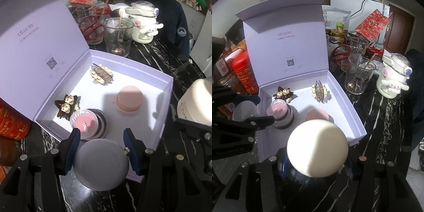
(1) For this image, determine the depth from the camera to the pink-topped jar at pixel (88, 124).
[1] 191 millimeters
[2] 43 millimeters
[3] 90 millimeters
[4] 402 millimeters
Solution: 1
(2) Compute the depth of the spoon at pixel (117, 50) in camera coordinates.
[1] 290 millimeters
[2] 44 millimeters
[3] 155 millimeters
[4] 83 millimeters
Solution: 1
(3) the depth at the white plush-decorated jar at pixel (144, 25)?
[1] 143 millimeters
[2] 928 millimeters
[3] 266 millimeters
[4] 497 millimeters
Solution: 3
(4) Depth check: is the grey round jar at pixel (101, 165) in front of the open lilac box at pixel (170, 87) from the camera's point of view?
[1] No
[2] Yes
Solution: 2
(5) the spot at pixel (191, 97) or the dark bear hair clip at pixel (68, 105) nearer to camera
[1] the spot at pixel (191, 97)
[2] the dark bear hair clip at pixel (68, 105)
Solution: 1
